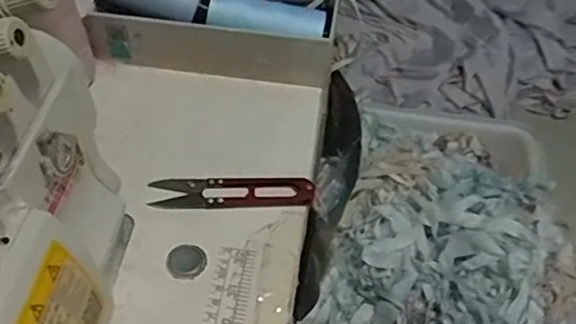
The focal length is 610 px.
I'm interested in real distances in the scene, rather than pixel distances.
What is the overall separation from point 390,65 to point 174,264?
157.8 centimetres

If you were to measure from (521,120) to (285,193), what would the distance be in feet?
5.153

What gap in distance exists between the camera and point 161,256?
1.345 ft

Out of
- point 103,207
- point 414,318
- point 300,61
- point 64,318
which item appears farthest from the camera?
point 414,318

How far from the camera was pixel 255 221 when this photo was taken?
433 millimetres

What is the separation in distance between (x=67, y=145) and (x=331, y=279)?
1.894 ft

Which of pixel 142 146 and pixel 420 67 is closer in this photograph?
pixel 142 146

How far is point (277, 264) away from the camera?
1.353 ft

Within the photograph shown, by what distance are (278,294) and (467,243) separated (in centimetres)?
52.2

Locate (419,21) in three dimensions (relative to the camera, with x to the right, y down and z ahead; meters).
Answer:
(0.438, -0.469, 2.035)

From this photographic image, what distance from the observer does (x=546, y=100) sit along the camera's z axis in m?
1.904

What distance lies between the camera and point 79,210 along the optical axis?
37.0 centimetres

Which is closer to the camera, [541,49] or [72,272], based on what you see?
[72,272]

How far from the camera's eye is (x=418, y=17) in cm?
204.8

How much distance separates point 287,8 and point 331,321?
0.472m

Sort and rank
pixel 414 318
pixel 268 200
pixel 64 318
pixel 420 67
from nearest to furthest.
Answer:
pixel 64 318 → pixel 268 200 → pixel 414 318 → pixel 420 67

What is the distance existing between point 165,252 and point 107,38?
0.695 feet

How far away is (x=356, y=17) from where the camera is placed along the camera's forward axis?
6.434 ft

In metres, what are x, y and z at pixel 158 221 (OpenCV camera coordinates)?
(-0.092, 0.043, 0.429)

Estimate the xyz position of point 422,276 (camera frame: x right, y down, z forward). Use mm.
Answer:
(182, 156, 831)

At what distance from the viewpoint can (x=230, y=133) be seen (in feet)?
1.649

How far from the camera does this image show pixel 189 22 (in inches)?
19.59

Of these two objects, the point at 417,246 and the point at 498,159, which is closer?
the point at 417,246
